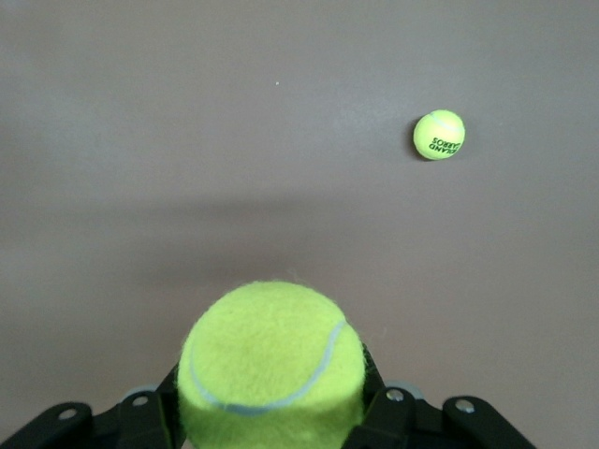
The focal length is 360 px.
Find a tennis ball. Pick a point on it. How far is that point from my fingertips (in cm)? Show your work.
Where the fingertips would meet: pixel (277, 357), depth ≈ 16.4 cm
Tennis ball: pixel (271, 373), depth ≈ 10.5 cm
Ahead = object depth - fingertip depth = 10.5 - 16.4 = -5.9 cm
Right of the fingertips ≈ 0.2 cm
Down from the fingertips ≈ -1.7 cm
Total distance = sqrt(ahead^2 + right^2 + down^2) = sqrt((-5.9)^2 + 0.2^2 + (-1.7)^2) = 6.1 cm
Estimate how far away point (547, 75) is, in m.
0.52
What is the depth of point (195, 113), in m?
0.55
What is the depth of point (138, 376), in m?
0.63
